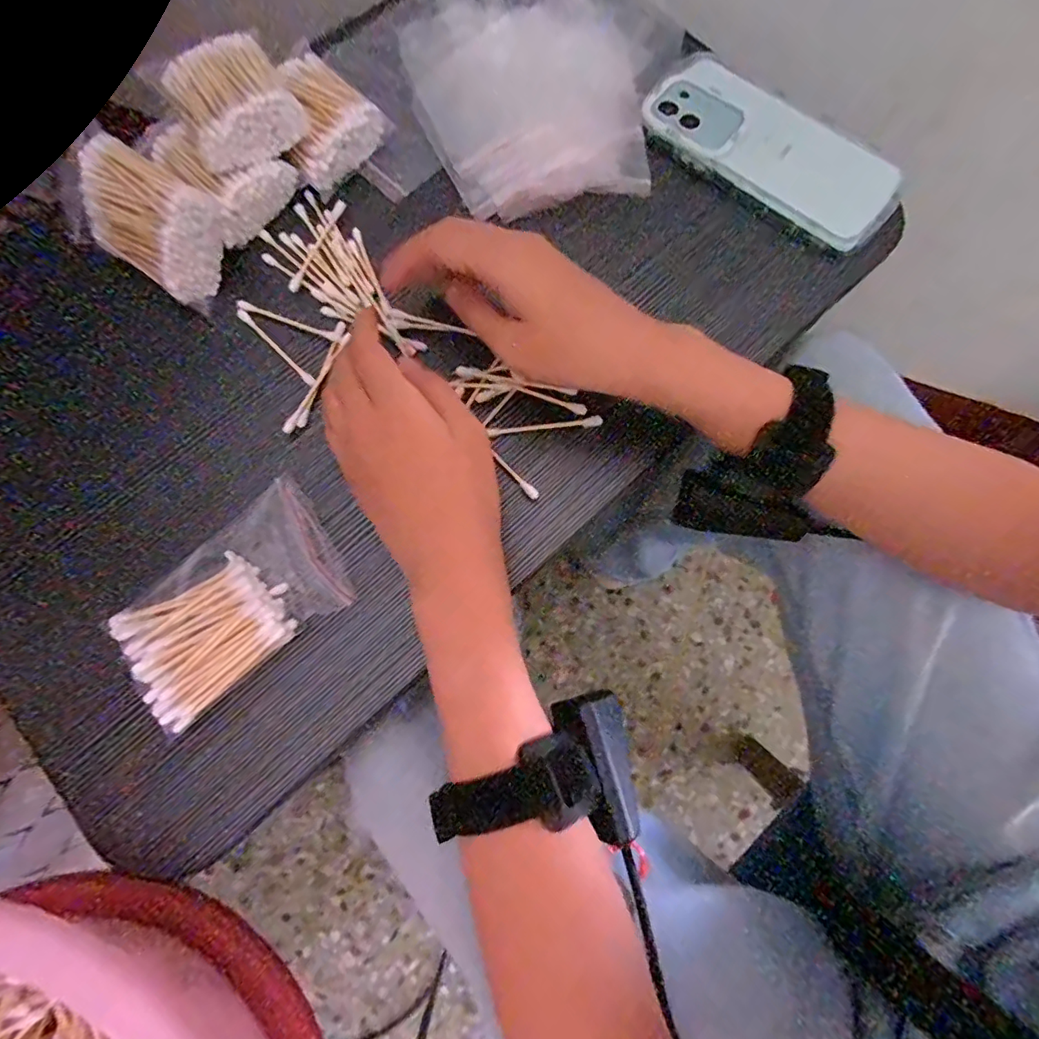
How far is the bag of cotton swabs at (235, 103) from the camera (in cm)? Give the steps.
Edge pixels: (205, 40), (271, 159)
True size ≈ 7.8 cm
Apparent size = √((271 - 205)² + (159 - 40)²) = 136 px
Focal length ≈ 530 px
Depth = focal length × true size / apparent size = 530 × 7.8 / 136 = 30.4 cm
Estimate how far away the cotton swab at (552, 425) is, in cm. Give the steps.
Edge pixels: (487, 434), (603, 420)
True size ≈ 6.6 cm
Apparent size = √((603 - 487)² + (434 - 420)²) = 117 px
Depth = focal length × true size / apparent size = 530 × 6.6 / 117 = 29.9 cm
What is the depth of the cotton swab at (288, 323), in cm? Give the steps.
Edge pixels: (236, 306), (339, 335)
True size ≈ 6.4 cm
Apparent size = √((339 - 236)² + (335 - 306)²) = 107 px
Depth = focal length × true size / apparent size = 530 × 6.4 / 107 = 31.7 cm
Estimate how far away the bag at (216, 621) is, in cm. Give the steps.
Edge pixels: (132, 680), (325, 531)
True size ≈ 12.4 cm
Apparent size = √((325 - 132)² + (680 - 531)²) = 244 px
Depth = focal length × true size / apparent size = 530 × 12.4 / 244 = 26.9 cm
